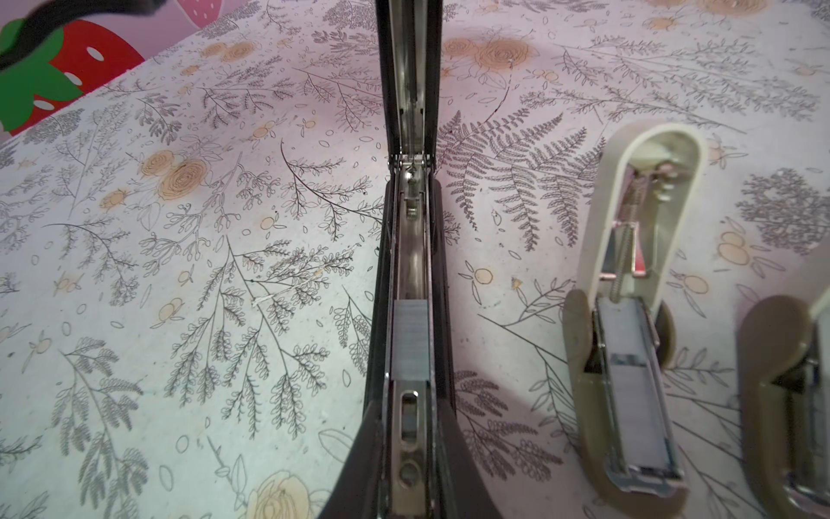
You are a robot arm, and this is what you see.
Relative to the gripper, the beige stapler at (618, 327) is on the right.
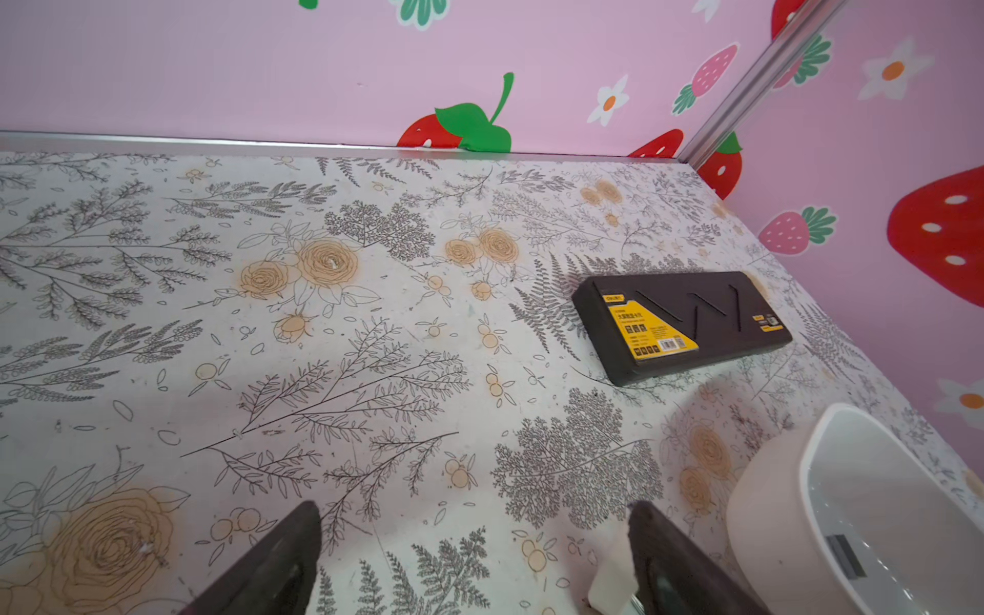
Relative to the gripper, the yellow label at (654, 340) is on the right.
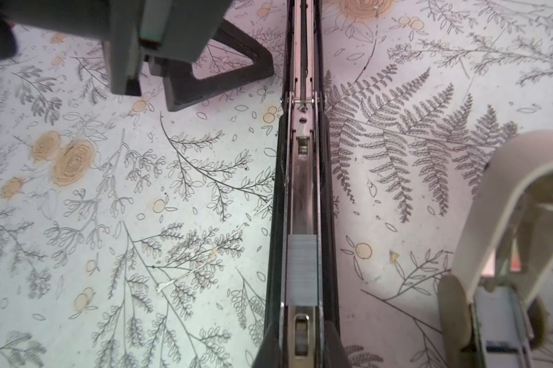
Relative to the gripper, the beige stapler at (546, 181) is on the right.
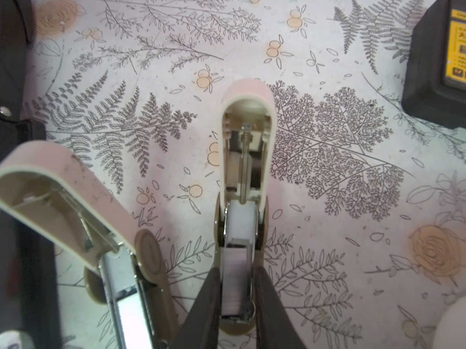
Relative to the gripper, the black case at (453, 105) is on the right.
